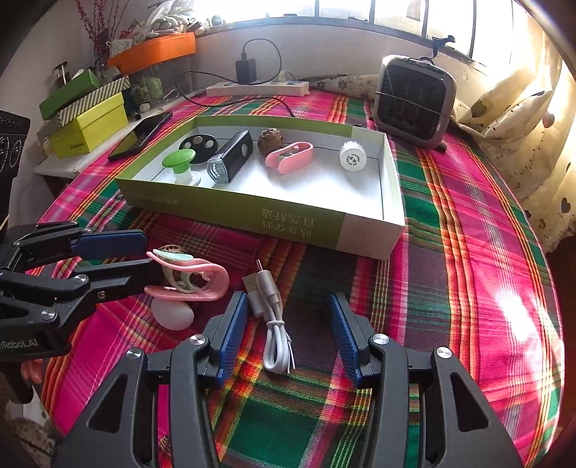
If a sensor reports each object's distance from the lens in meters, which reading would be lower, the power strip or the pink clip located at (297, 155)?
A: the power strip B: the pink clip
B
Would a camera move just long enough to touch the power strip be too short to touch the pink clip?
A: yes B: no
B
